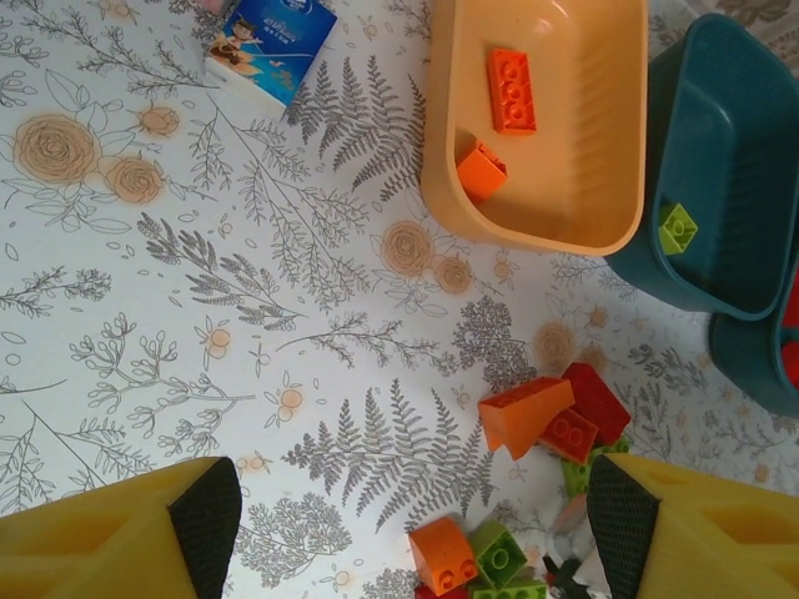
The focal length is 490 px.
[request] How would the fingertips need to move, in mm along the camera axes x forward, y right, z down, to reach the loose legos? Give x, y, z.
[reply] (254, 103, 50)
